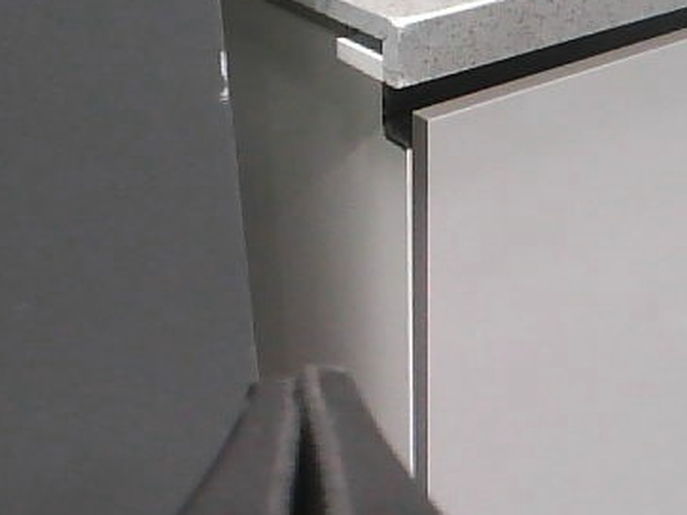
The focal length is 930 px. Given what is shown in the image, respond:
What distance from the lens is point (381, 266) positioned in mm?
733

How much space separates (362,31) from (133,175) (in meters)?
0.245

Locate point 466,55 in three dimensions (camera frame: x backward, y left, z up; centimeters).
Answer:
(-61.3, -8.1, 13.3)

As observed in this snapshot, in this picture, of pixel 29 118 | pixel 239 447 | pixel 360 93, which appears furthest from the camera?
pixel 360 93

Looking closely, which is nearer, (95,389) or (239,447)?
(239,447)

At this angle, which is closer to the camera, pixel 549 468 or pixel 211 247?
pixel 211 247

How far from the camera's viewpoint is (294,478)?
9.2 cm

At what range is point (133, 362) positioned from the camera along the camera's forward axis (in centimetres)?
46.2

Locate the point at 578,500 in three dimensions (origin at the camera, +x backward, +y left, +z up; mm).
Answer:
(-955, -228, -235)

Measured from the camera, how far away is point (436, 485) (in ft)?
2.688

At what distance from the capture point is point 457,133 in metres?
0.677

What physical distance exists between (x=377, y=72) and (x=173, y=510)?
0.991 ft

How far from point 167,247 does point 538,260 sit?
15.85 inches

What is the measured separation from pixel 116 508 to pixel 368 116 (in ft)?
1.102

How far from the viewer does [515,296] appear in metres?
0.776

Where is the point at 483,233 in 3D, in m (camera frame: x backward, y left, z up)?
(-0.728, -0.108, 0.019)

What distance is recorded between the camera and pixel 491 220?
0.727m

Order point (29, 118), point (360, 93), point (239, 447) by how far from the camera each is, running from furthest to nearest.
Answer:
1. point (360, 93)
2. point (29, 118)
3. point (239, 447)

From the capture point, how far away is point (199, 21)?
419mm

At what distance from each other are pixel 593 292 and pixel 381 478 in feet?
2.529

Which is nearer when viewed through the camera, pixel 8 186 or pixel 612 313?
pixel 8 186

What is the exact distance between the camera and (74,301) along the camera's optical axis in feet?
1.428

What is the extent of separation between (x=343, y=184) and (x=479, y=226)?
0.111 m
